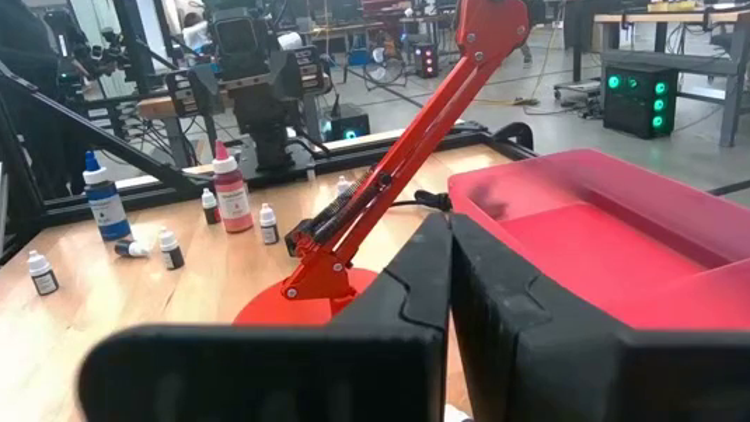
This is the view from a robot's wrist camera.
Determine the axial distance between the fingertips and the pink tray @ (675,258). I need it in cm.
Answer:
Around 27.4 cm.
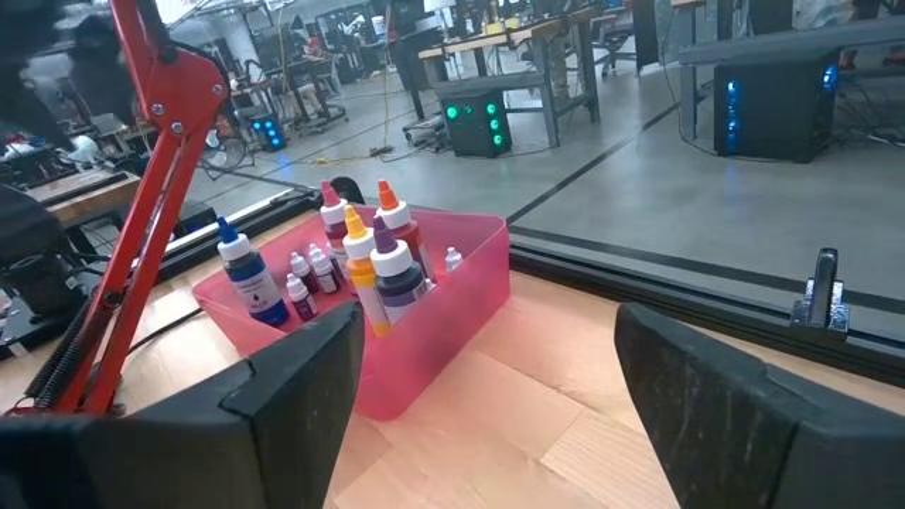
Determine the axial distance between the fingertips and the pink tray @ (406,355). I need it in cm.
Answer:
Around 16.6 cm.
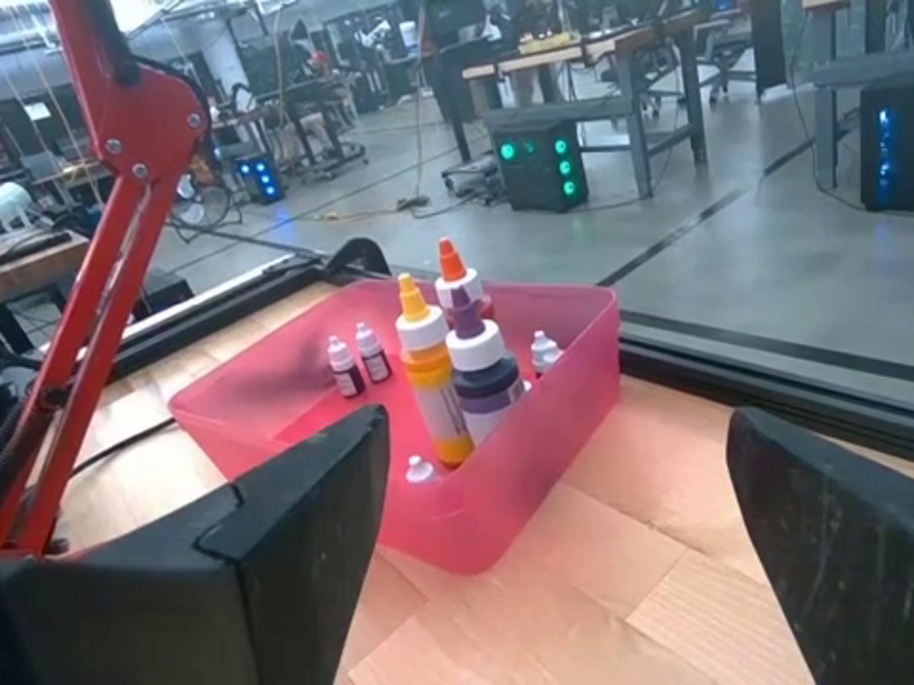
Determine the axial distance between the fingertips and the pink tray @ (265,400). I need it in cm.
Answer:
Around 32.0 cm.
